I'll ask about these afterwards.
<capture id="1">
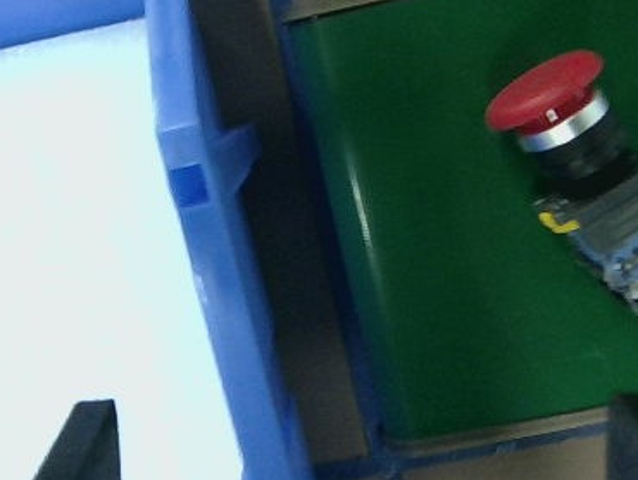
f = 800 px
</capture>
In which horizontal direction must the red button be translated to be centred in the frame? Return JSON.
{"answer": "left"}
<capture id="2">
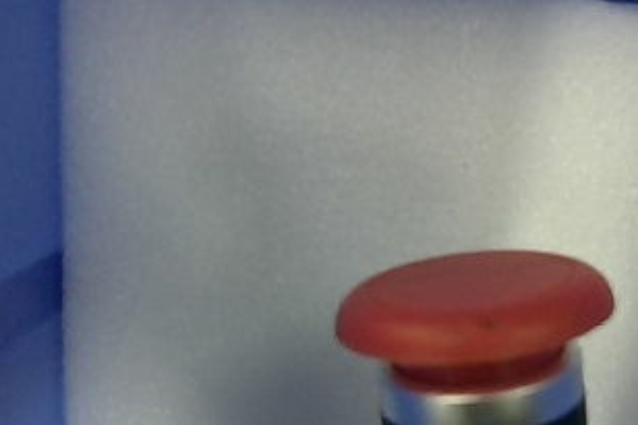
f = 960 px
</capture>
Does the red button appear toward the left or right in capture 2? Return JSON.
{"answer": "right"}
